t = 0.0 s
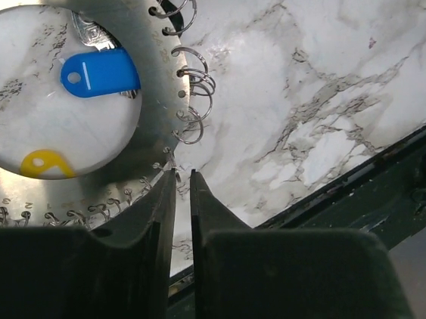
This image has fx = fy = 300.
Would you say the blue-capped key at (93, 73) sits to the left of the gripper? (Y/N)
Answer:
Y.
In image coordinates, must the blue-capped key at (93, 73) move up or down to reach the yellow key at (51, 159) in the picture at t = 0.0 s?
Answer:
Down.
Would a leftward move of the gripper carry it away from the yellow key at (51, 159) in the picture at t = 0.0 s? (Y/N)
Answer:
N.
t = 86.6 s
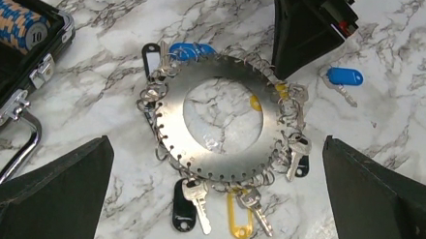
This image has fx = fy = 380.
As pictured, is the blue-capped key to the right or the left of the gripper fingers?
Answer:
Right.
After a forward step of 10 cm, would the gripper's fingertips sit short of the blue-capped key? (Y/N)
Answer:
Y.
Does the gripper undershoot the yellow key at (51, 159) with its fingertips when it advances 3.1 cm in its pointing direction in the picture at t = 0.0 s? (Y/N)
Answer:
N.
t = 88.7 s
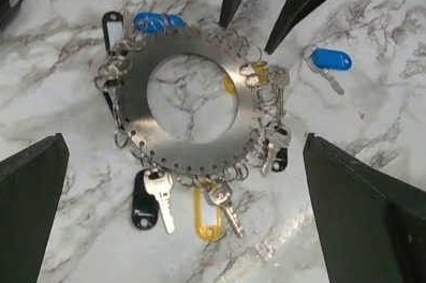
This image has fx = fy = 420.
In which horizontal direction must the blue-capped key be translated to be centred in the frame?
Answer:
Left.
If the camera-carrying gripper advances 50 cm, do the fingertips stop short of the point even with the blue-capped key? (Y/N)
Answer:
N.
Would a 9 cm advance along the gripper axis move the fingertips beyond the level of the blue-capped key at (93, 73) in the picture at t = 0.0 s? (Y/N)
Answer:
Y.
